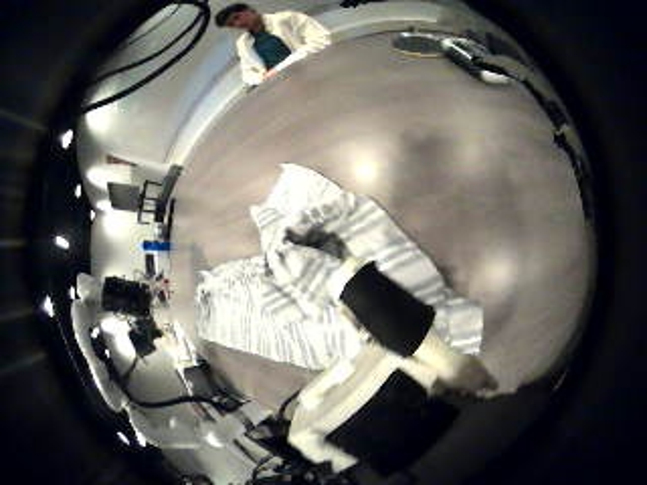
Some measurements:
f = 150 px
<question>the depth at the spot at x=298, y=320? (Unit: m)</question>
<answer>0.22</answer>
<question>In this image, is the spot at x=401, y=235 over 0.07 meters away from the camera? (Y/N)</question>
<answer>Y.</answer>
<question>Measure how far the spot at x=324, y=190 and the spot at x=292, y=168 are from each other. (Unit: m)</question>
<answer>0.09</answer>
